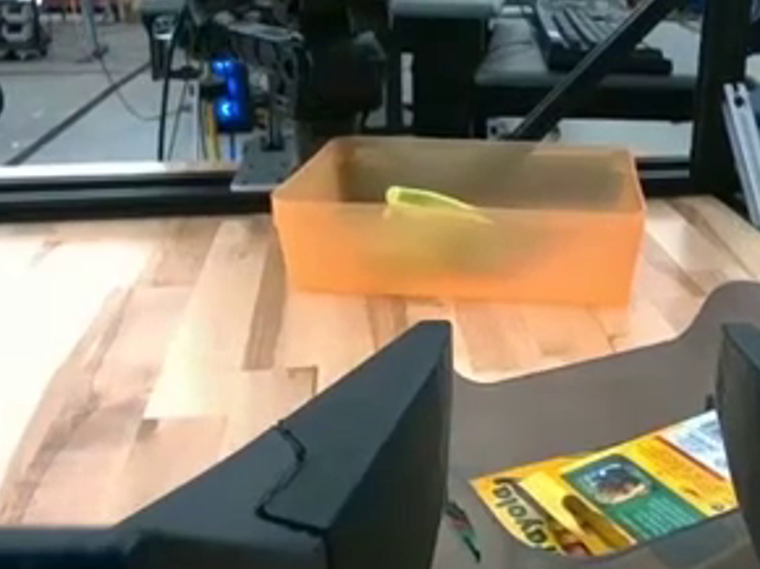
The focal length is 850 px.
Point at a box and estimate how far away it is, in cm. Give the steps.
Location: (491, 221)
Edges: (273, 209), (642, 228)
Apparent span = sqrt((642 - 273)^2 + (228 - 209)^2) = 369 px
Physical span ≈ 24.4 cm
Distance from the camera = focal length * physical span / apparent span = 850 * 24.4 / 369 = 56.2 cm
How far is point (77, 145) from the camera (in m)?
3.313
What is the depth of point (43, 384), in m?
0.467
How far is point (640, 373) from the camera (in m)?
0.407
